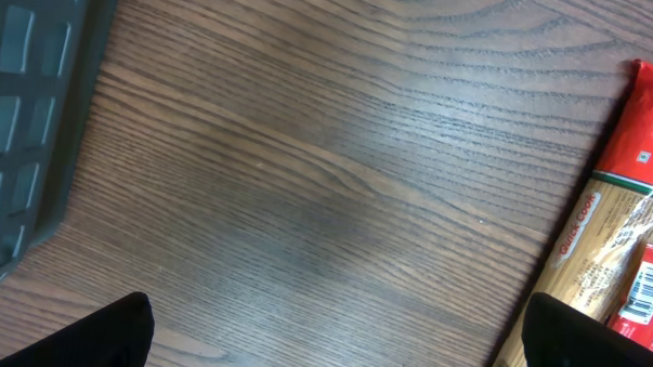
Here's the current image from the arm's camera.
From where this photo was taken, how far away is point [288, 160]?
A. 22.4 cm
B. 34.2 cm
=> A
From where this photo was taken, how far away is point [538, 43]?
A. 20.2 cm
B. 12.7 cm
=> A
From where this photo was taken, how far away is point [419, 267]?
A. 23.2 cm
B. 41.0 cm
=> A
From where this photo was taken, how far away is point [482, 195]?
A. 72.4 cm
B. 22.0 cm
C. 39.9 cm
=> B
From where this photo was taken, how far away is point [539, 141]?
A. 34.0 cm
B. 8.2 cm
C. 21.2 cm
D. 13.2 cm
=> C
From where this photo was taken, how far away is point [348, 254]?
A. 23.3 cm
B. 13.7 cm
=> A
